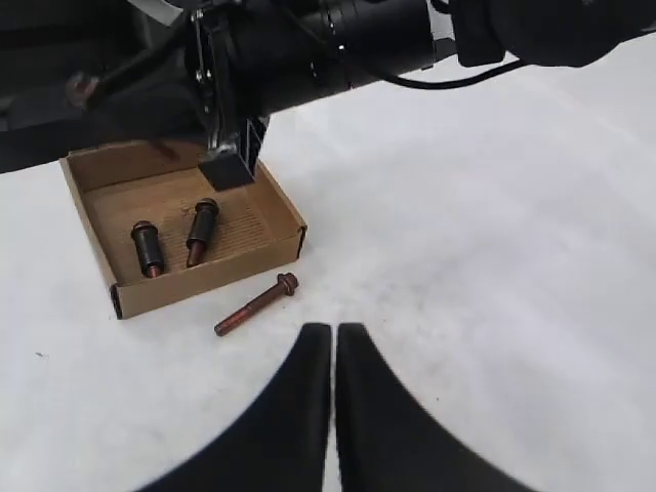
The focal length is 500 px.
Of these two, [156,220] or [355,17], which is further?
[156,220]

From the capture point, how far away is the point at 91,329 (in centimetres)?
35.7

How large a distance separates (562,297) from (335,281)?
203mm

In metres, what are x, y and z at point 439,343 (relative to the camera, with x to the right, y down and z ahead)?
(0.086, 0.094, 0.395)

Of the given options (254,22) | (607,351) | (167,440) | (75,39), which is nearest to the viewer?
(254,22)

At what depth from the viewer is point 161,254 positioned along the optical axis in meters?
0.404

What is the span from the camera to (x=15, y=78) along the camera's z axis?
171.0cm

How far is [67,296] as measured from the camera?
0.373 m

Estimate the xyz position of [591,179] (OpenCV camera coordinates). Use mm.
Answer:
(307, -51, 597)

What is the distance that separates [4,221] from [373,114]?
0.410 m

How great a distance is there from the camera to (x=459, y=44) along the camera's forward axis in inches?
10.62

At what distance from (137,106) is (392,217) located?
0.284 m

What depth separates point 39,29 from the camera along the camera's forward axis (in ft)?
5.899

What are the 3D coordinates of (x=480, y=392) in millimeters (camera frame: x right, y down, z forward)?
(110, 122, 370)

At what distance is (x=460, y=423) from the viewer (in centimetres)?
35.0

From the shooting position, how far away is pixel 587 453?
34.8 centimetres

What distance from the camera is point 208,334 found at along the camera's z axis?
0.369m

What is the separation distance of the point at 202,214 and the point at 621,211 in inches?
17.58

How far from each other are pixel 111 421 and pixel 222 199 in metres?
0.217

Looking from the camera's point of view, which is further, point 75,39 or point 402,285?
point 75,39

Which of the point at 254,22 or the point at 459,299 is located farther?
the point at 459,299

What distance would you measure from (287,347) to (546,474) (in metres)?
0.191

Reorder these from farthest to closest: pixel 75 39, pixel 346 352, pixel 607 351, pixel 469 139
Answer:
pixel 75 39
pixel 469 139
pixel 607 351
pixel 346 352
